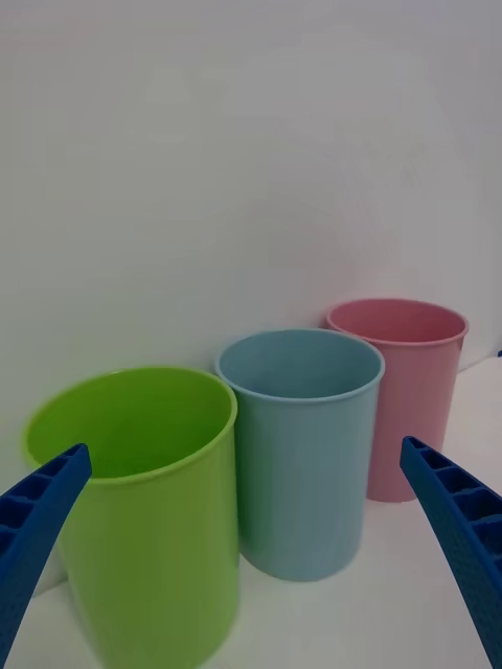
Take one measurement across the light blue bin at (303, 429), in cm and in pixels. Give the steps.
Real size ≈ 26.8 cm
Opposite edges: (271, 574), (305, 329)
Size in pixels = √((305 − 271)² + (574 − 329)²) = 247 px
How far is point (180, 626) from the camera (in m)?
0.33
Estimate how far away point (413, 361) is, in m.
0.44
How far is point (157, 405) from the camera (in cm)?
40.8
